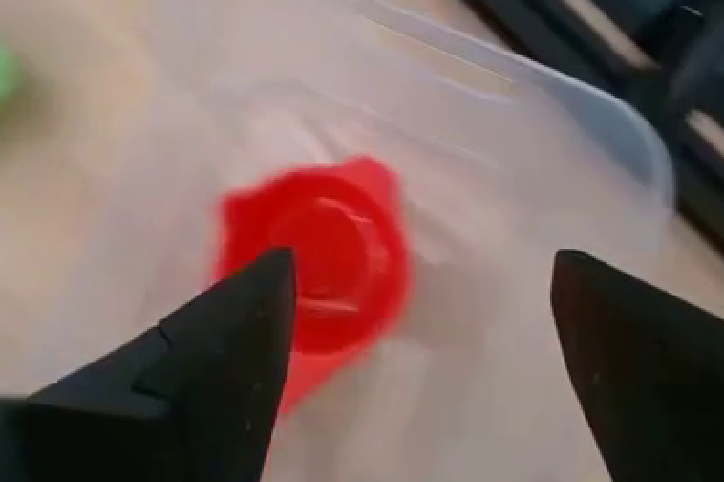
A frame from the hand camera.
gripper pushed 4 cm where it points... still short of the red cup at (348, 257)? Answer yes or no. Yes.
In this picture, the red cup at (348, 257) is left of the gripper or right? Left.
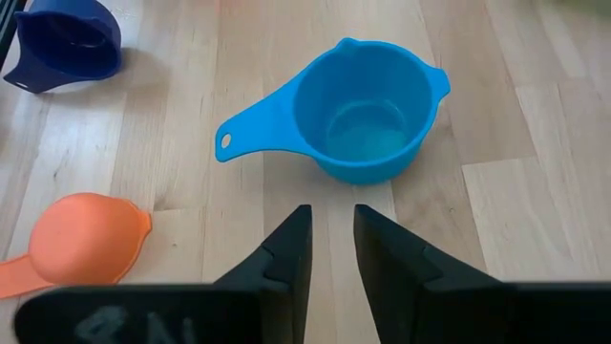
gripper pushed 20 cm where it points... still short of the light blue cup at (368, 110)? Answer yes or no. No.
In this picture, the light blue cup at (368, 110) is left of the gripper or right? Right.
